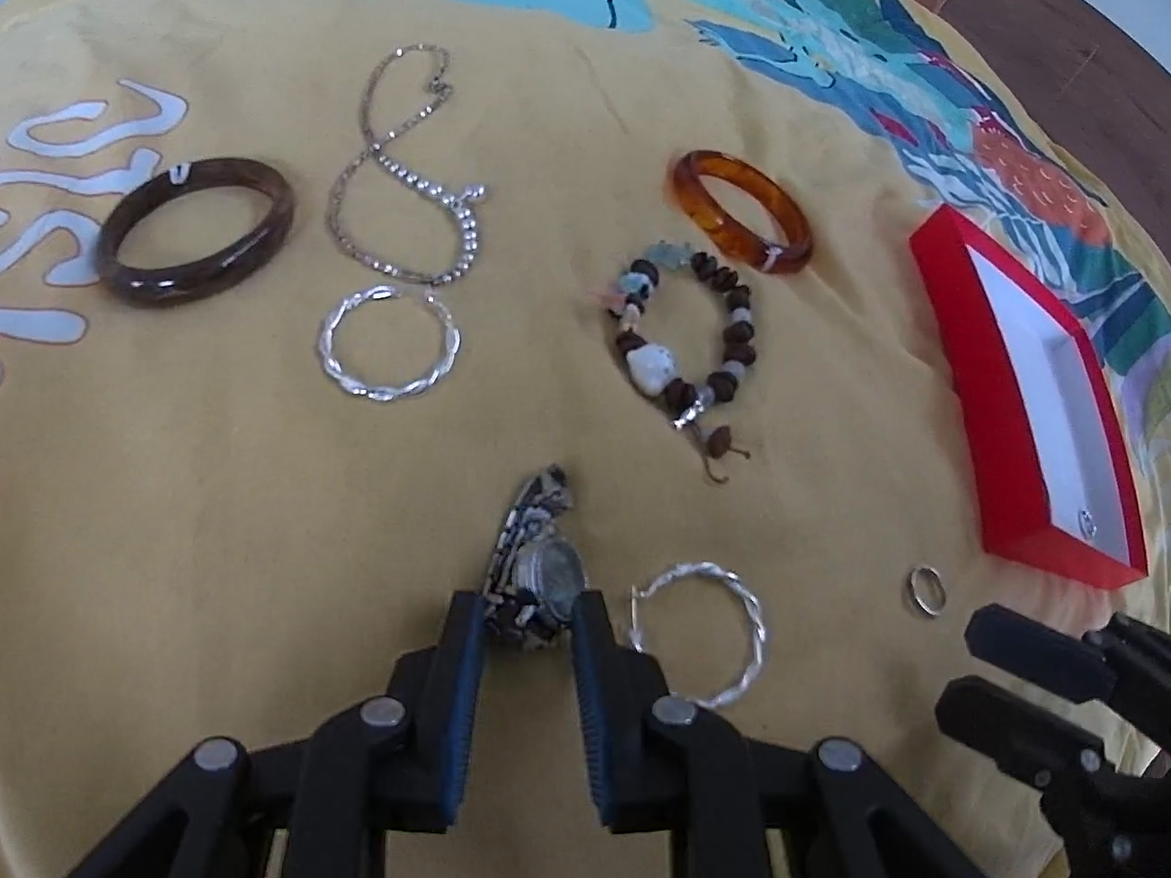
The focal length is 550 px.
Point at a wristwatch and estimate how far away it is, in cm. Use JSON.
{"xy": [536, 573], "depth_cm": 12.5}
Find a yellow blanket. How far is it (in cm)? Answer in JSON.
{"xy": [112, 533], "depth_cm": 10.6}
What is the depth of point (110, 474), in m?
0.111
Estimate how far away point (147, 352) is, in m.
0.129
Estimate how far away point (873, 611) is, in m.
0.151
